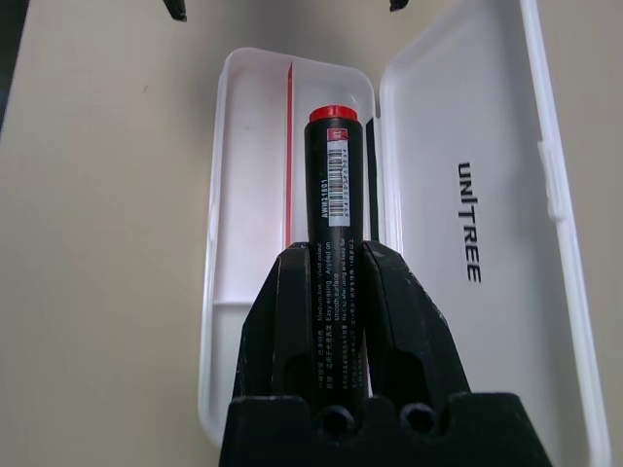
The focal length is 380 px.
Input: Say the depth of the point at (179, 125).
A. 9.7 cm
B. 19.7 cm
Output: B
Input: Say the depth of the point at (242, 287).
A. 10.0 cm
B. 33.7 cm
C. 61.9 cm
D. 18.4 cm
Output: D
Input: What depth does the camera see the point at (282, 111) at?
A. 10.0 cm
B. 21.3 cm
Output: B
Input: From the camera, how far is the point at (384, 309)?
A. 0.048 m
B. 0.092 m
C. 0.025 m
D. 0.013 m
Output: B
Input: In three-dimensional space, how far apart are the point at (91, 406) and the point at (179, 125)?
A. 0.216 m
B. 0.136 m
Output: B
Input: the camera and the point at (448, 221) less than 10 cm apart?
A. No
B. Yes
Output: A
